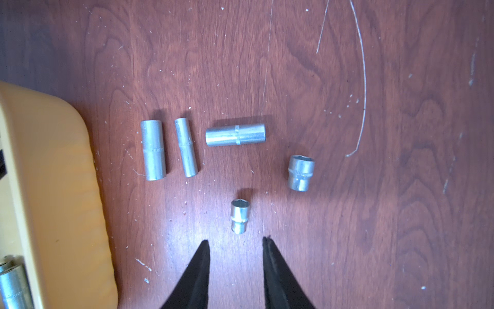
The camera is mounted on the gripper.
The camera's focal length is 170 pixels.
As far as I can tell, the small socket located at (x=239, y=216) is 14 centimeters from the camera.
At full length, the thick long socket located at (x=153, y=149) measures close to 5 centimeters.
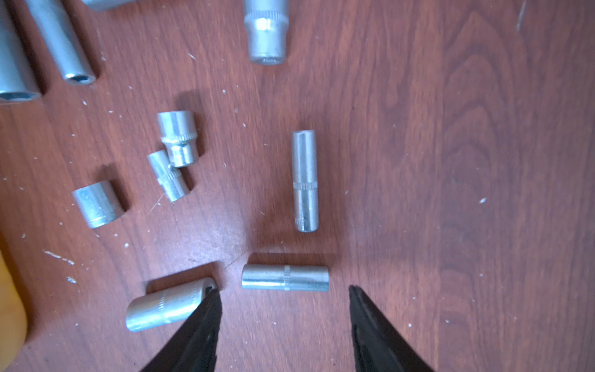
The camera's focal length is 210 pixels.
As far as I can tell, the knurled socket located at (x=284, y=277) is 11 centimeters from the camera.
At full length, the knurled socket located at (x=284, y=277) measures close to 5 centimeters.
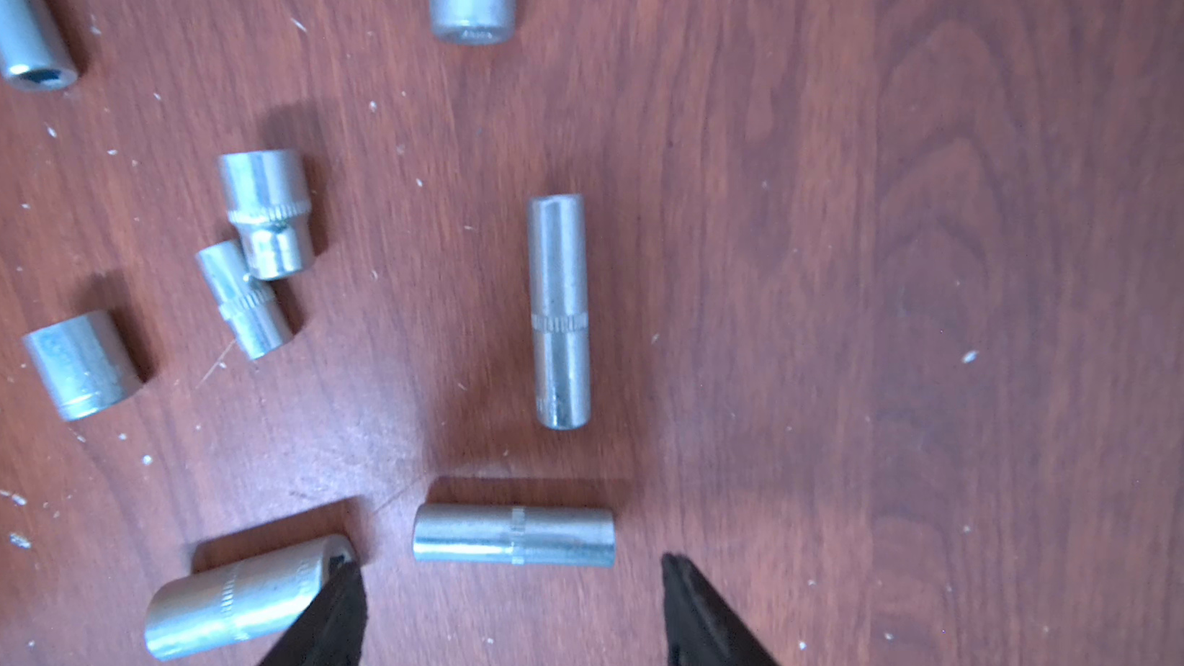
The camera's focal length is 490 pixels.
As far as I can tell, the slim steel socket is 11 centimeters from the camera.
At full length, the slim steel socket measures close to 5 centimeters.
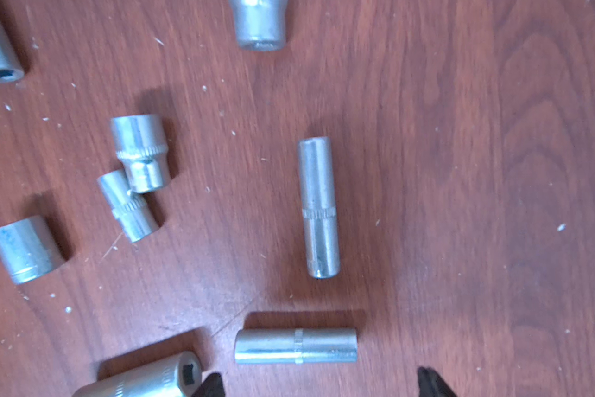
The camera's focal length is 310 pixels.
As far as I can tell, the loose socket is 12 centimeters from the camera.
At full length, the loose socket measures close to 5 centimeters.
